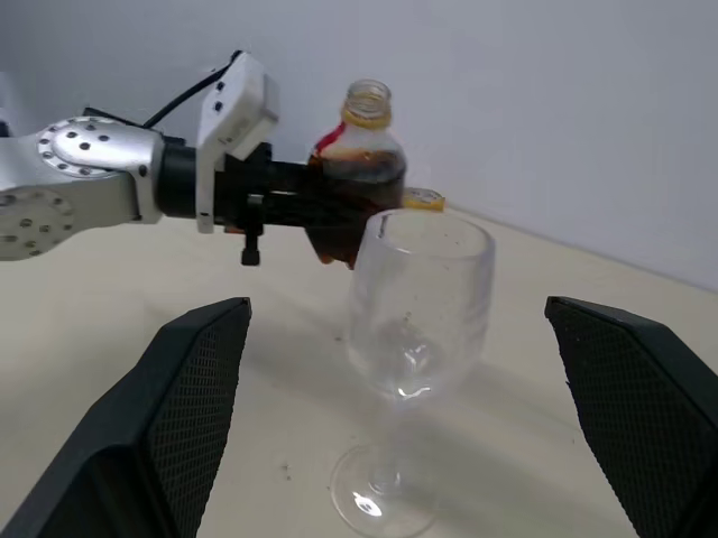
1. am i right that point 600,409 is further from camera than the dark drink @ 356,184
no
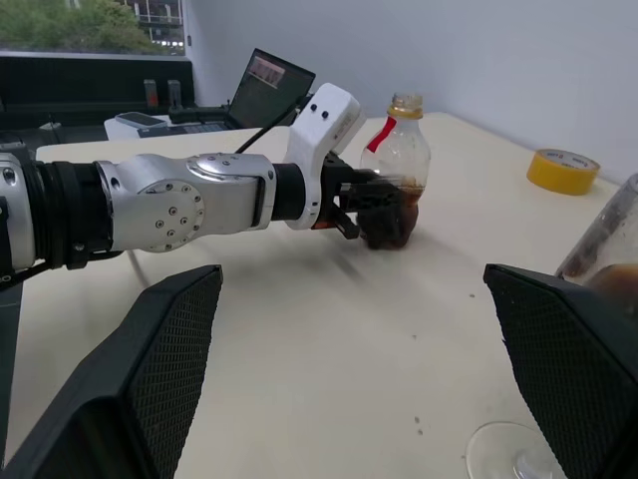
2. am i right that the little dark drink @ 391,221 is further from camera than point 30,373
yes
